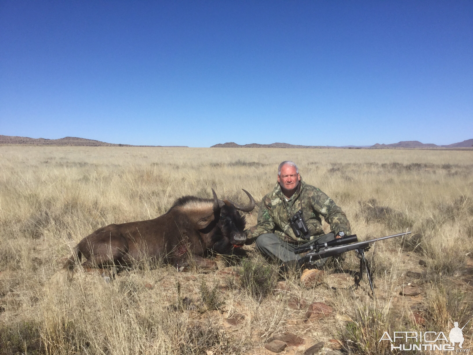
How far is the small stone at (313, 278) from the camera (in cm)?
410.5
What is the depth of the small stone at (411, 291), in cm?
389.5
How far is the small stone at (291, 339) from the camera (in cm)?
298.2
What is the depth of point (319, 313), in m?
3.40
